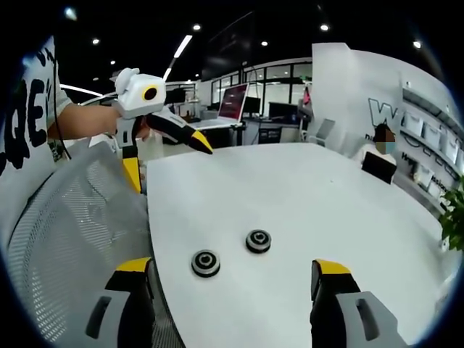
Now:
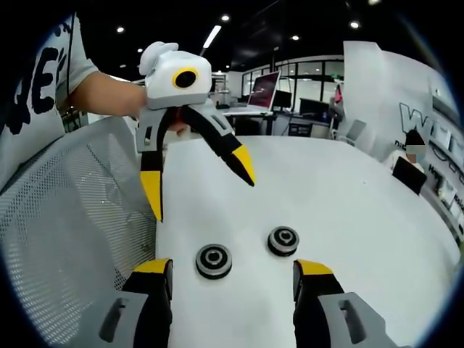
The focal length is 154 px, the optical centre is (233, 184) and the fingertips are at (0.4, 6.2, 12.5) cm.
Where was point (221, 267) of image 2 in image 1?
[212, 267]
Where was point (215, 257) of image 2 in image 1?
[207, 259]
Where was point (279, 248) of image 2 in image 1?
[255, 247]
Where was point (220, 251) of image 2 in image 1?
[210, 255]
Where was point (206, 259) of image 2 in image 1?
[200, 262]
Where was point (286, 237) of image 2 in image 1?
[260, 238]
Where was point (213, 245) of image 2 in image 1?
[203, 250]
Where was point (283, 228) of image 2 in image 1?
[257, 231]
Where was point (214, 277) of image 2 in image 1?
[207, 275]
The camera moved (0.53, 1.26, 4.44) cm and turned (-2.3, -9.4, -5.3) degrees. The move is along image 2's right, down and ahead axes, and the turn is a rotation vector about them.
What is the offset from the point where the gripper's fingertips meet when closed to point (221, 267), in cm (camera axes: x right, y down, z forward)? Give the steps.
Same point in image 1: (212, 267)
Lens distortion: too large to triangulate
Depth ~ 15.1 cm
Right of the camera ~ -1.3 cm
Down from the camera ~ 9.1 cm
From the fingertips = (right, down, depth) - fingertips = (-1.3, 9.1, 15.1) - (0.4, 6.2, 12.5) = (-1.7, 2.9, 2.6) cm
If I closed now, would that point be between the fingertips? no
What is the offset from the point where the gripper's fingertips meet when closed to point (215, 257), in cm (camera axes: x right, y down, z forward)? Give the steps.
Same point in image 1: (207, 259)
Lens distortion: too large to triangulate
Depth ~ 16.2 cm
Right of the camera ~ -2.0 cm
Down from the camera ~ 8.3 cm
From the fingertips = (right, down, depth) - fingertips = (-2.0, 8.3, 16.2) - (0.4, 6.2, 12.5) = (-2.4, 2.1, 3.7) cm
If I closed now, would that point be between the fingertips? no
